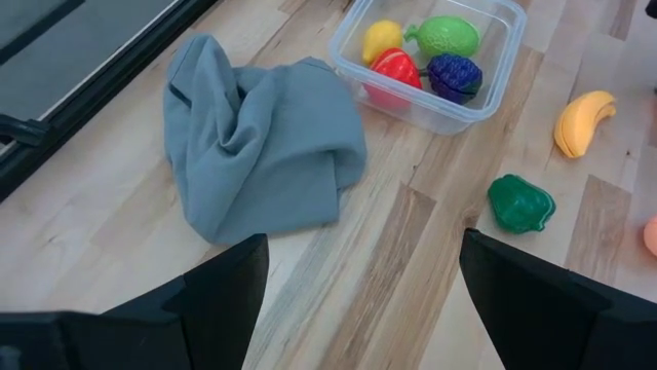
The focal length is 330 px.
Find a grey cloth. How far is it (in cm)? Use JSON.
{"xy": [257, 144], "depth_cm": 27.2}
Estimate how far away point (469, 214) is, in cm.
33.0
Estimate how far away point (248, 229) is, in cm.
29.5
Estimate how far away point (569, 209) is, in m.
0.338
